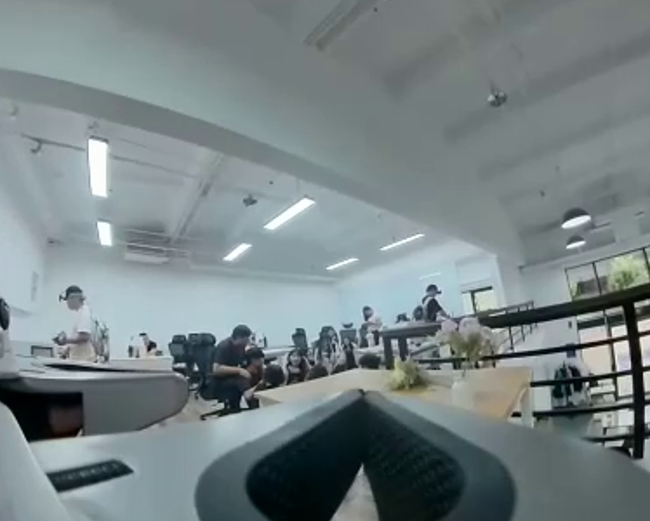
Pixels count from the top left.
* **point (393, 139) depth estimate:** 2.4 m
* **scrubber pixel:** No scrubber visible
* **distance between the flowers seen at (470, 341) and point (282, 56):** 2.1 m
